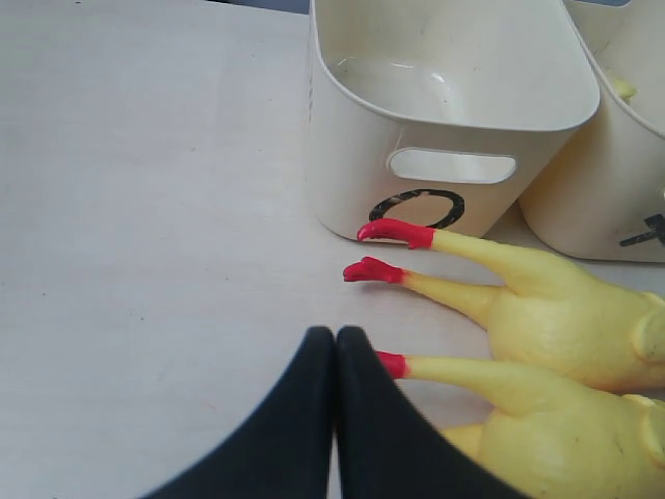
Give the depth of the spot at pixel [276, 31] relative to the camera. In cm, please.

54.0 cm, roughly.

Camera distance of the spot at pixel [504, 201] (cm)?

The spot at pixel [504, 201] sits about 35.8 cm away.

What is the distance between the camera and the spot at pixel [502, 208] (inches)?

Estimated at 14.5 in.

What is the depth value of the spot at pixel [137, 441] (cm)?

About 29.6 cm.

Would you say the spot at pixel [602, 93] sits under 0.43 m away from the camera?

Yep.

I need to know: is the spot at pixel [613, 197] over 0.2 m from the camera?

Yep.

